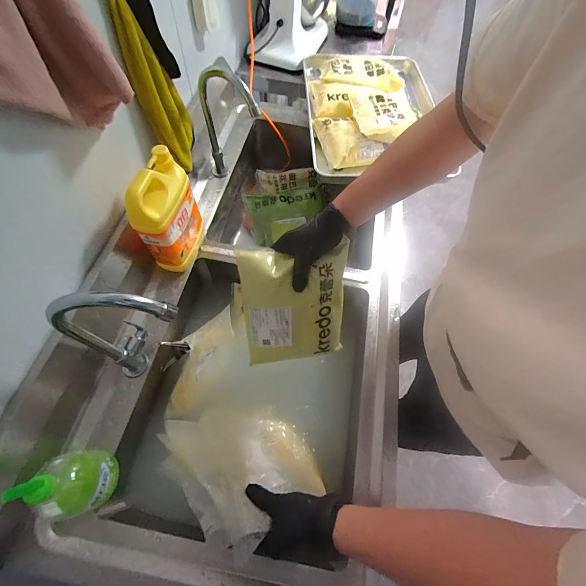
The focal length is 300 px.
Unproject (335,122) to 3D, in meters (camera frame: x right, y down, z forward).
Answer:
(0.119, -0.480, 0.835)

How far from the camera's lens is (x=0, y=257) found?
1.486ft

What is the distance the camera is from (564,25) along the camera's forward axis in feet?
0.690

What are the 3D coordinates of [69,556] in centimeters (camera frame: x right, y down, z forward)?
(-32.3, 38.2, 43.0)

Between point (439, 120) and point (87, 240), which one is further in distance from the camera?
point (87, 240)

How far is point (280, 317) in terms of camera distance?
53.1cm

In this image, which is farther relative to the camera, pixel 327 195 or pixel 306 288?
pixel 327 195

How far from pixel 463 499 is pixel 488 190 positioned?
136.8 centimetres

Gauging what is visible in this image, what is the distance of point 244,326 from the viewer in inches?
28.31

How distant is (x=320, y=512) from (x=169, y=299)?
1.574 ft

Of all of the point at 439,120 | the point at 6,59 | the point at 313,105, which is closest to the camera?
the point at 6,59

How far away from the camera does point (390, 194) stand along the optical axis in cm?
44.9

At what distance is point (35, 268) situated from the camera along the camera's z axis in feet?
1.569

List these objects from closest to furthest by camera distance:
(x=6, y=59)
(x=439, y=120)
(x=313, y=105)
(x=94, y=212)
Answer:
(x=6, y=59)
(x=439, y=120)
(x=94, y=212)
(x=313, y=105)

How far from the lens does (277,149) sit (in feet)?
3.256

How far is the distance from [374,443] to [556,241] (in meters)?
0.445

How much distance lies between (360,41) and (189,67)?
28.68 inches

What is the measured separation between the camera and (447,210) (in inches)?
59.96

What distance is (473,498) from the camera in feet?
3.874

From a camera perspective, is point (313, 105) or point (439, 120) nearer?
point (439, 120)

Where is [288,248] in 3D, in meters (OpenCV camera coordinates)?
(-0.007, -0.075, 0.502)

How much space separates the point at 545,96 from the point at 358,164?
24.78 inches

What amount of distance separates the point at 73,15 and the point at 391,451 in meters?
0.758
